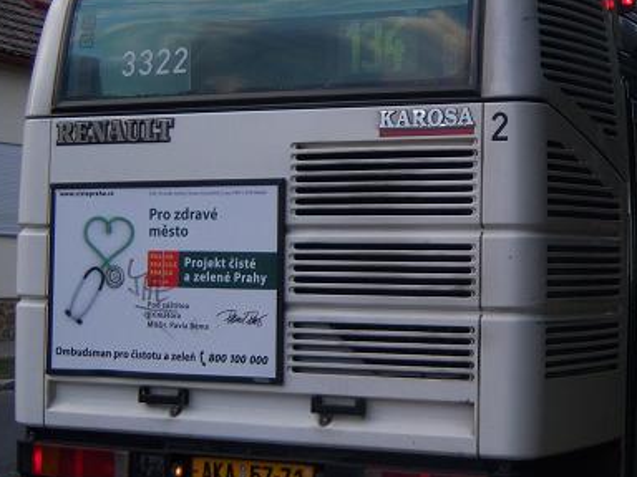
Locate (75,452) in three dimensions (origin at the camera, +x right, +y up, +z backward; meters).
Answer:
(-1.06, -0.94, -6.04)

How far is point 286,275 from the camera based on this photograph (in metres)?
5.65

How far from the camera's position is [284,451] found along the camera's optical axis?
5590mm

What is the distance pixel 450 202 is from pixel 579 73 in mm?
816

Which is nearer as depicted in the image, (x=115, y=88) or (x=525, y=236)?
(x=525, y=236)

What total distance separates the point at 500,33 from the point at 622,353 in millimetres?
1507

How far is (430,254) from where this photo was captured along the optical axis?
5.32 metres

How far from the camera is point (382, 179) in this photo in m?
5.47

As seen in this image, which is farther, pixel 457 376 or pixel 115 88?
pixel 115 88

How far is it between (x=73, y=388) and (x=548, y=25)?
2.62 meters

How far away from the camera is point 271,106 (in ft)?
18.8

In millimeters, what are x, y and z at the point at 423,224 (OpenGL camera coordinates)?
(416, 56, -5347)

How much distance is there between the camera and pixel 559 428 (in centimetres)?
527

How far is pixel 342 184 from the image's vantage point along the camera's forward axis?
18.2 feet

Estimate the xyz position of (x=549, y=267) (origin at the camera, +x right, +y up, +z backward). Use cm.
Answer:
(90, -11, -524)

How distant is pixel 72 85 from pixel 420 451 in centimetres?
239

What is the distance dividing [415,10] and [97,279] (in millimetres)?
1841

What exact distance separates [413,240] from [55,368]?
71.8 inches

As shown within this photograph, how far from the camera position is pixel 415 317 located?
17.5 ft

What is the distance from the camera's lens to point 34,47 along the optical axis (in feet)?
79.4
